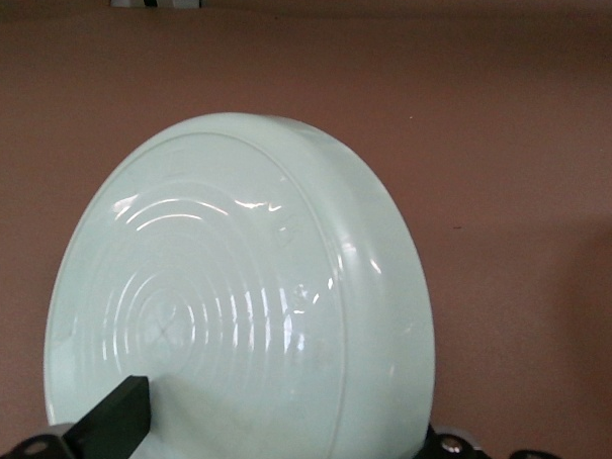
the green plate at (248, 291) offset left or right = 3 mm left
